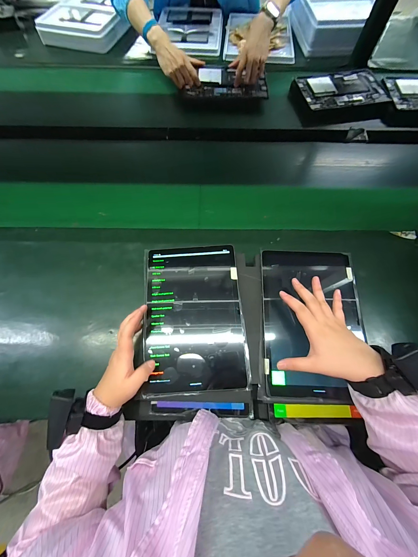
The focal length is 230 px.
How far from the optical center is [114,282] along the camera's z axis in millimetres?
496

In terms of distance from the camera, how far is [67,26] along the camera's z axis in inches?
31.59

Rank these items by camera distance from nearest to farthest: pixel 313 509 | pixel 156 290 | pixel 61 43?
1. pixel 313 509
2. pixel 156 290
3. pixel 61 43

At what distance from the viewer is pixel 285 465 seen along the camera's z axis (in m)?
0.262

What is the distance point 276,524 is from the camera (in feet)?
0.679

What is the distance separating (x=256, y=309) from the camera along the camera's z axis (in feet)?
1.339

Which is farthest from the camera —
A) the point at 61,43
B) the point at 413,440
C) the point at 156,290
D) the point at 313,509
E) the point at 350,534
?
the point at 61,43

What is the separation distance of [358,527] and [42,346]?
0.522m

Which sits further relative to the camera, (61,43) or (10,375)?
(61,43)

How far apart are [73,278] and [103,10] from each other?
1076 mm

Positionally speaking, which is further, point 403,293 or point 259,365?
point 403,293

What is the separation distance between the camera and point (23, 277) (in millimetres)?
503

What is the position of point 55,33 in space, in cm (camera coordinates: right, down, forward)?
(-53.1, -85.0, 79.9)

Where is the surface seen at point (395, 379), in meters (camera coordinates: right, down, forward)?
(0.228, 0.123, 0.281)

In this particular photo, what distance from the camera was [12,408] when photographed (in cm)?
43.1

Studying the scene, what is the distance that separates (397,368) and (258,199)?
17.24 inches

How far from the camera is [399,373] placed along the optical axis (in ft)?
0.913

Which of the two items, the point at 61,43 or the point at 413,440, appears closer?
the point at 413,440

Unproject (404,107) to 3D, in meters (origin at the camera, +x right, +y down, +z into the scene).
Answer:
(0.580, -0.506, 0.684)

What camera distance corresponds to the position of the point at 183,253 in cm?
45.1

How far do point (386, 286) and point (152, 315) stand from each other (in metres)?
0.511

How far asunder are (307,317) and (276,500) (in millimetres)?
222

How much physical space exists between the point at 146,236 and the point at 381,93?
83.0cm
